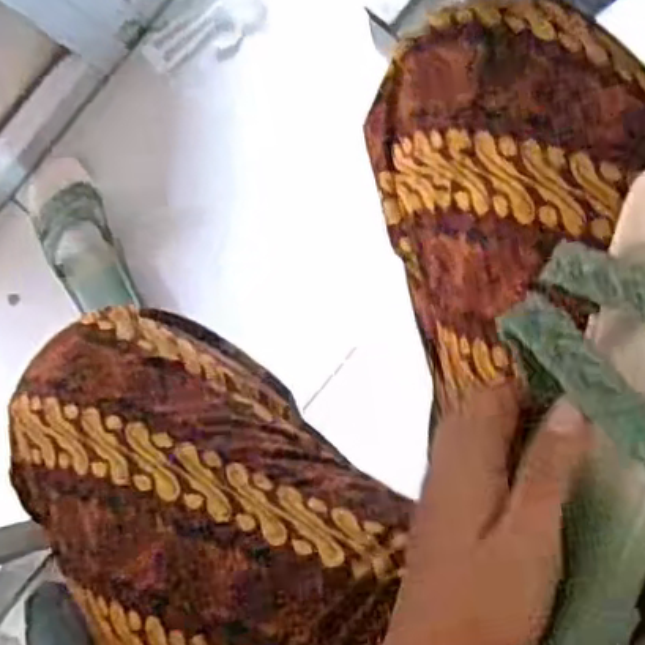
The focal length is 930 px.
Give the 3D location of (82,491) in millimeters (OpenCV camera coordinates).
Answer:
(-128, 93, 522)

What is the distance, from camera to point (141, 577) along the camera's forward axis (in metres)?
0.481

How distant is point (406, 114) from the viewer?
51.0 centimetres

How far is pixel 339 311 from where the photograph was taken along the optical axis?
1.048 meters

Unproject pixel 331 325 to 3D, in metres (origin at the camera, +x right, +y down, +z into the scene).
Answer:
(0.013, 0.004, 1.048)

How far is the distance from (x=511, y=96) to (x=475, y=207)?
0.188ft

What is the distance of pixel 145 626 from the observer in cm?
46.9

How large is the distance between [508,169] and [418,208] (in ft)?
0.220

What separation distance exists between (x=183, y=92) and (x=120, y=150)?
9.3 centimetres

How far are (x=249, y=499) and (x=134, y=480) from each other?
0.218 ft

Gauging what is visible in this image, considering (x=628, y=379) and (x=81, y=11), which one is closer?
(x=628, y=379)

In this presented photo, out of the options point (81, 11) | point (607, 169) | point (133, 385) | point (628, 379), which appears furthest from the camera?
point (81, 11)

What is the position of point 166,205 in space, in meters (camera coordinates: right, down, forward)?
(-0.166, -0.126, 1.055)

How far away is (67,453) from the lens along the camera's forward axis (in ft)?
1.762

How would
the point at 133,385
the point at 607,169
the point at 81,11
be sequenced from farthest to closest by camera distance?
the point at 81,11 > the point at 133,385 > the point at 607,169

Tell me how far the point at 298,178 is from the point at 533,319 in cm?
73.5

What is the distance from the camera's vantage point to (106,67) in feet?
3.443

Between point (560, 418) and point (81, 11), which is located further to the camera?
point (81, 11)

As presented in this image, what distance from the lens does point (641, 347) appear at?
0.328 metres

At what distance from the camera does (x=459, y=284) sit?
46.5 cm

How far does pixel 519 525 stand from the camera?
13.21 inches

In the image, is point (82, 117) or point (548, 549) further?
point (82, 117)

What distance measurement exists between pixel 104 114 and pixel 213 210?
15.3 cm
